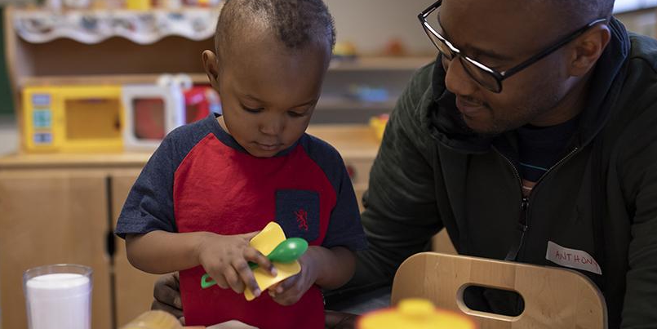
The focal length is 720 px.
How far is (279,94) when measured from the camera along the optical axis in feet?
3.39

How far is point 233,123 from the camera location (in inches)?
42.8

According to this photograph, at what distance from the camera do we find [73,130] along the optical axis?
2828 mm

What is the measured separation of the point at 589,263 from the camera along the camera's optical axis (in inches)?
49.3

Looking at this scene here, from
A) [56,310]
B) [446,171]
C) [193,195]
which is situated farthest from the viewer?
[446,171]

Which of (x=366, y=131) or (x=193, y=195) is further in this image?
(x=366, y=131)

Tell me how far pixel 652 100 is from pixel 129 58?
2330 mm

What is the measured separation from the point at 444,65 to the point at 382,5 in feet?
14.7

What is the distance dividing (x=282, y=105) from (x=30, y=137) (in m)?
1.96

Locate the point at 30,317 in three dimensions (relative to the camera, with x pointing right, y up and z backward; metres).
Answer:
(-0.38, -0.19, -0.92)

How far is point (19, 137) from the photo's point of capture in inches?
107

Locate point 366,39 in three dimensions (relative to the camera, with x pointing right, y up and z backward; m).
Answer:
(0.30, 0.98, -5.60)

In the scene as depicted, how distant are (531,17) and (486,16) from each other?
2.6 inches

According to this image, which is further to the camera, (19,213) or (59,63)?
(59,63)

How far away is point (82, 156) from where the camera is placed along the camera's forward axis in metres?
2.58

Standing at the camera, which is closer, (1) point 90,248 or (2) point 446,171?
(2) point 446,171

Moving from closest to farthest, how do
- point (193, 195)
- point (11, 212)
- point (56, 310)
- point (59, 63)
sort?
point (56, 310) → point (193, 195) → point (11, 212) → point (59, 63)

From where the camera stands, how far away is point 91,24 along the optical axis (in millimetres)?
2725

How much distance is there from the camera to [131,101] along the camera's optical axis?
8.85ft

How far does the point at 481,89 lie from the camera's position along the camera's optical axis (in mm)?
1146

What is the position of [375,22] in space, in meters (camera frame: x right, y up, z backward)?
(0.36, 1.11, -5.60)

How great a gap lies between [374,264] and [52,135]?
5.46 ft

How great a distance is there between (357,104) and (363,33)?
651 mm
